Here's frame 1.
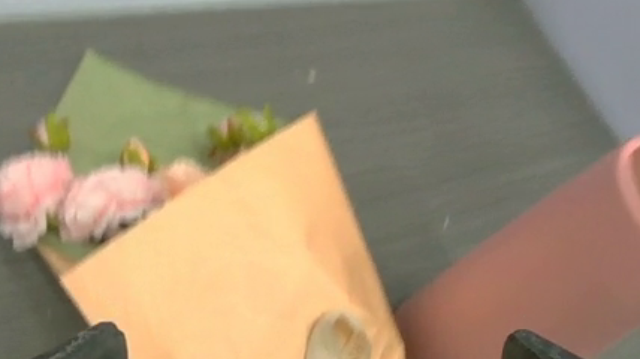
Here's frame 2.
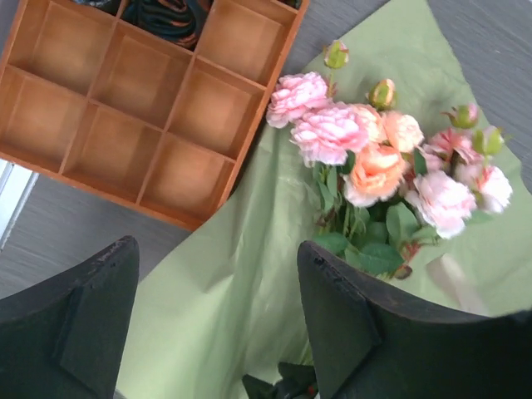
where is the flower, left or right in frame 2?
Right
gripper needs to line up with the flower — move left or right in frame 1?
Left
